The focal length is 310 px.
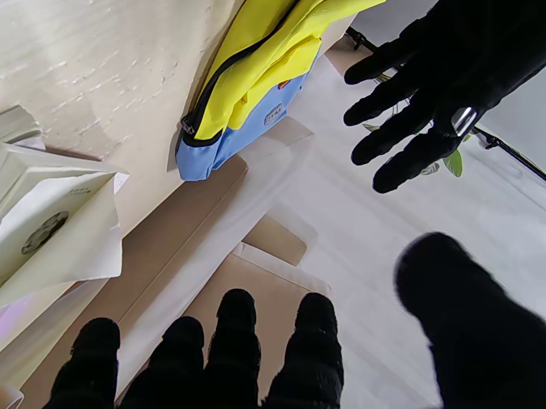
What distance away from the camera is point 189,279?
0.545 metres

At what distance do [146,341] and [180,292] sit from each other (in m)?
0.093

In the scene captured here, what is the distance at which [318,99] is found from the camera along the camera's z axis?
36.67 inches

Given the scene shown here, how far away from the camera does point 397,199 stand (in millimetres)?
863

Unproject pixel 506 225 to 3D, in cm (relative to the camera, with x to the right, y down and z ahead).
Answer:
(66.5, 6.0, 97.5)

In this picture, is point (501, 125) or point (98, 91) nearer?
point (98, 91)

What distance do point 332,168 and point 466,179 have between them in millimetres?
459

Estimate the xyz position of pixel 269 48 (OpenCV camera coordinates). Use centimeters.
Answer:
(-0.5, -15.8, 31.6)

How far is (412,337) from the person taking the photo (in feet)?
2.245

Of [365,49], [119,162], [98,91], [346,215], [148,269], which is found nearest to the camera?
[98,91]

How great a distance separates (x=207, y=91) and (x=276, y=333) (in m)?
0.436

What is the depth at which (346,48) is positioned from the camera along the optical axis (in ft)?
3.584

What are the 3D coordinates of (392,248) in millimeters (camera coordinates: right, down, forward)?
(281, 105, 782)

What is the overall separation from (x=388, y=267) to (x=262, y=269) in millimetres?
313

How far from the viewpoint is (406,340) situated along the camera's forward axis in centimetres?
67.8

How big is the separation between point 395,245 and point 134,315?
606 mm

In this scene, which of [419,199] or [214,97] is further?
[419,199]

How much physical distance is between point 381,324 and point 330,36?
2.164 ft

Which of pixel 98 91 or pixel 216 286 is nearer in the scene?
pixel 98 91

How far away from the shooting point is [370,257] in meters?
0.746

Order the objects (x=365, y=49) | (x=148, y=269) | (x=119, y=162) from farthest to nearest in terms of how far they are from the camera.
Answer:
(x=365, y=49)
(x=148, y=269)
(x=119, y=162)

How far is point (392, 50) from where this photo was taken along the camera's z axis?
294 mm

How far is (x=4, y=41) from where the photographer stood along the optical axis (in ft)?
0.405
